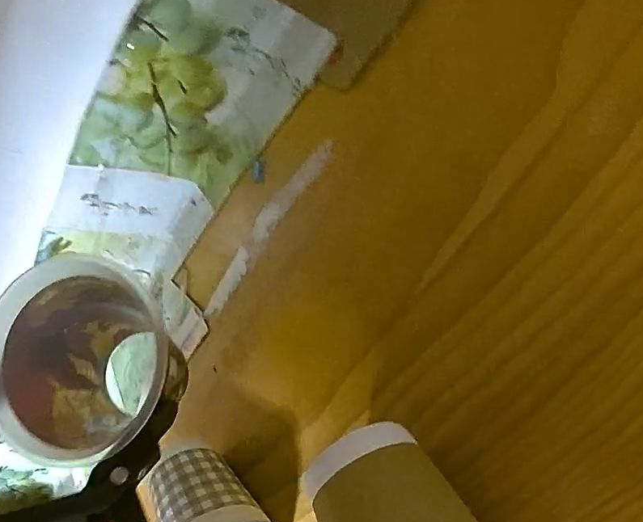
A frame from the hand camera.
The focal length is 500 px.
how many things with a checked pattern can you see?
just one
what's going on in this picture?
it's a view down onto a wood-grained surface with a round see-through container on the left, a gingham cylinder and a tan one with a white rim at the bottom, and some printed paper or packaging in the top left.
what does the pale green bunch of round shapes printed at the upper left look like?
it looks like a picture of green grapes.
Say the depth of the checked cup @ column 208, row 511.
0.238 m
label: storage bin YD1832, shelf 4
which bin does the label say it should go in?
bin YD1832
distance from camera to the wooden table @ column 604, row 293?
0.172 m
